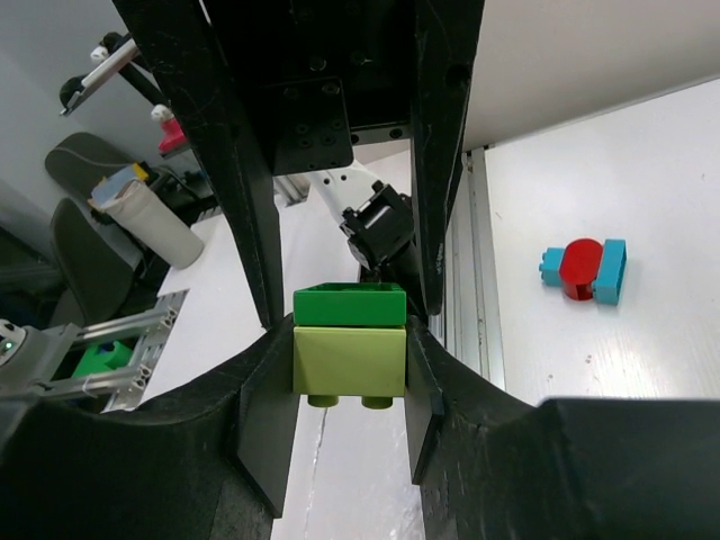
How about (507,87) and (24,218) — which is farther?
(24,218)

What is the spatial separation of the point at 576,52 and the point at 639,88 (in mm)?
119

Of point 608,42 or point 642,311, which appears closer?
point 642,311

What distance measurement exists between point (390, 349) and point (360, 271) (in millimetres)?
536

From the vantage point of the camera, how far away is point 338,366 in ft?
0.40

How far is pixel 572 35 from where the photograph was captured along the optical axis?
62.2 cm

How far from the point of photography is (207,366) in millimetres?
684

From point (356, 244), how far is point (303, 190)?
402 mm

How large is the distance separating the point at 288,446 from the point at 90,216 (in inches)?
115.48

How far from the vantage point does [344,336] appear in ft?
0.40

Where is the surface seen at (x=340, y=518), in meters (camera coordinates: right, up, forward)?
(-0.030, -0.253, 0.441)

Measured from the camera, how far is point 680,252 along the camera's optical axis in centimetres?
46.0

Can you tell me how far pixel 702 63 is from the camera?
628 mm

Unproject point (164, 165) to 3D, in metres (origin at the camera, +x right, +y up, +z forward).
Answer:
(-1.255, 0.618, 2.686)

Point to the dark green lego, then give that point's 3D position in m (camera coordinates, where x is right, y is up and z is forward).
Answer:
[348, 304], at (-0.006, -0.011, 0.125)

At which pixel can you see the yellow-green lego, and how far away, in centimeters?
(348,360), 12.3 centimeters

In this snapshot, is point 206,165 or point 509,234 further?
point 509,234

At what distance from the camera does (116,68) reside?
2.623 feet

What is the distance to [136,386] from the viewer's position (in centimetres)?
71.2
